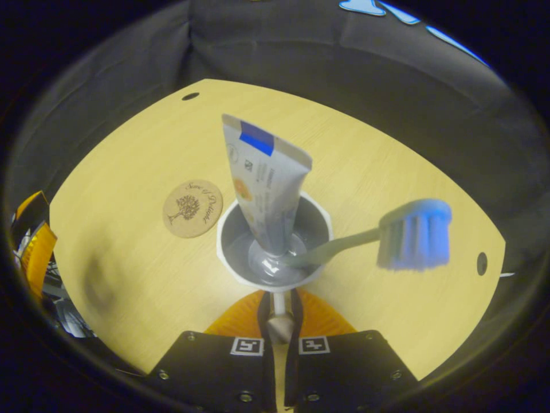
Operator: How far does the camera sit from the surface at column 360, row 328 (mm)?
Robot: 153 millimetres.
Operator: Tell me the distance between the surface at column 360, row 328 and the surface at column 392, row 141. In mm, please.
Robot: 394 millimetres.
Operator: How much more remote from the camera is the surface at column 376, row 107 than the surface at column 185, row 265 (mm)?
Robot: 99 millimetres.
Operator: Tell me the distance from the viewpoint to the surface at column 353, row 308. In mm, please.
Robot: 169 millimetres.
Operator: Check whether the distance from the camera to the surface at column 344, row 151 exceeds 600 millimetres. True or false?
Robot: False.
Operator: what is distance of the surface at column 392, row 141 to the camera
In mm, please.
Robot: 313 millimetres.
Operator: What's the depth to the surface at column 380, row 137 (mm)?
Robot: 318 millimetres.
Operator: Between the surface at column 380, row 137 and the surface at column 353, row 308, how far is it (mm)?
Robot: 361 millimetres.
